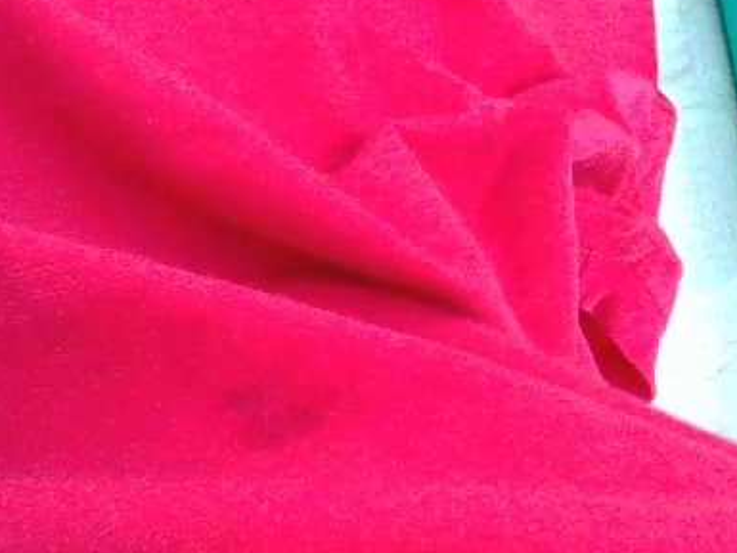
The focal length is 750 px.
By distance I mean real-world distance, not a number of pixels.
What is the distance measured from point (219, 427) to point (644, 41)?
0.889 feet

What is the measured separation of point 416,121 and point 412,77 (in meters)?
0.019

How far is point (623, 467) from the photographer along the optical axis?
9.1cm

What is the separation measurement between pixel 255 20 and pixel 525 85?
0.098 m

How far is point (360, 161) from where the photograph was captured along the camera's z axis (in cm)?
17.7

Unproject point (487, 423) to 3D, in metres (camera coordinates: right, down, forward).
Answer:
(0.016, 0.020, 0.100)

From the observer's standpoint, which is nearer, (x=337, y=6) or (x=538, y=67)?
(x=337, y=6)

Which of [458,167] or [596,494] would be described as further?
[458,167]

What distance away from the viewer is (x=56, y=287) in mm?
107

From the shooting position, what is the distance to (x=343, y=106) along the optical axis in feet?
0.625

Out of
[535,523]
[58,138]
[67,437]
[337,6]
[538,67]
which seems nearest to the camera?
[535,523]

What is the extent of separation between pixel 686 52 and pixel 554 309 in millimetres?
222

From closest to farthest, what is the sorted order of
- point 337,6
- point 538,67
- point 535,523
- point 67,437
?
point 535,523, point 67,437, point 337,6, point 538,67

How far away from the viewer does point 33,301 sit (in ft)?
0.349

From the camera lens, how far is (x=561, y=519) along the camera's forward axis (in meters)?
0.077

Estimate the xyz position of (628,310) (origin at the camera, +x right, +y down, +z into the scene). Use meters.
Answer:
(0.087, 0.012, 0.247)

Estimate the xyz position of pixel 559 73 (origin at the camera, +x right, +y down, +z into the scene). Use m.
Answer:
(0.064, -0.067, 0.253)

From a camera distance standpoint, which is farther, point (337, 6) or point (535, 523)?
point (337, 6)

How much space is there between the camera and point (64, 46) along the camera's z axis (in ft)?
0.431

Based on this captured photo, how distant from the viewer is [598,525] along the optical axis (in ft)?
0.250

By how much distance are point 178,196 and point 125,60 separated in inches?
0.98

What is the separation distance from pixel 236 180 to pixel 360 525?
8.1 cm

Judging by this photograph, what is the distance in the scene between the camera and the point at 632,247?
244 millimetres
